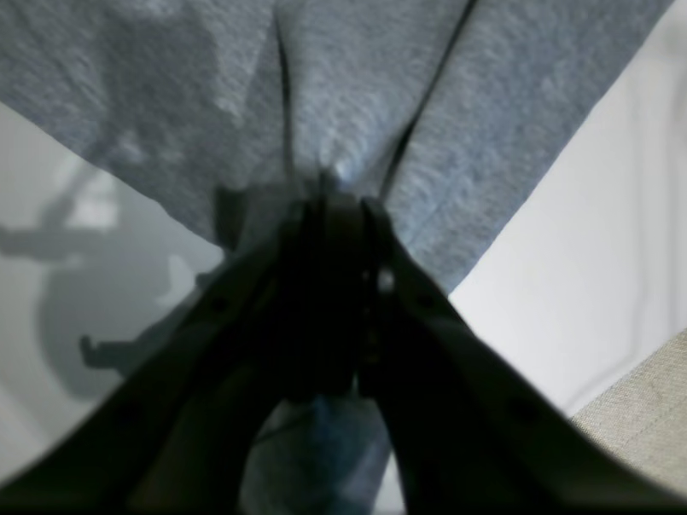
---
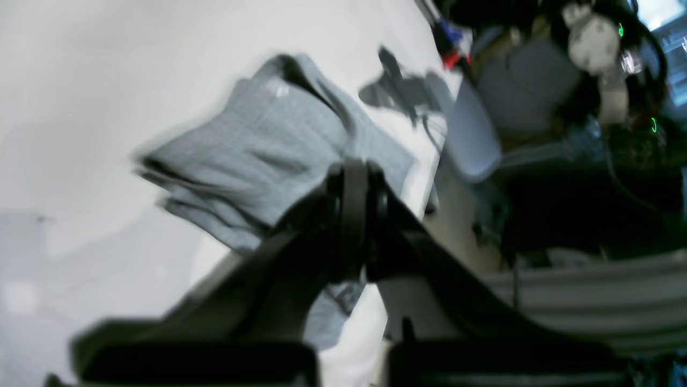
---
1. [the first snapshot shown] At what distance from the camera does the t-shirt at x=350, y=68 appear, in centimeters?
Approximately 15.9 cm.
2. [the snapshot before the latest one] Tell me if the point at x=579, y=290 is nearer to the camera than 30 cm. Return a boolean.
True
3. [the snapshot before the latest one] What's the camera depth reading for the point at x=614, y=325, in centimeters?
Approximately 25.7 cm.
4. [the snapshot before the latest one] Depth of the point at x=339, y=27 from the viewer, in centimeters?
Approximately 15.9 cm.
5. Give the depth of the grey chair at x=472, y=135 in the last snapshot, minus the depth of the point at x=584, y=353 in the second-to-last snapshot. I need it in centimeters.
92.5 cm.
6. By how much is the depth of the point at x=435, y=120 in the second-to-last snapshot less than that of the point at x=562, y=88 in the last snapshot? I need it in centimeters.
95.8 cm.
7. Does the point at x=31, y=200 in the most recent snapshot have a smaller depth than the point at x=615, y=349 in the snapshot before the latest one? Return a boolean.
True
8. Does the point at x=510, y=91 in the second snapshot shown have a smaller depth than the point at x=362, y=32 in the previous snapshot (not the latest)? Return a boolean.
False
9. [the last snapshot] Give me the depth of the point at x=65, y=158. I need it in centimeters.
Approximately 19.9 cm.
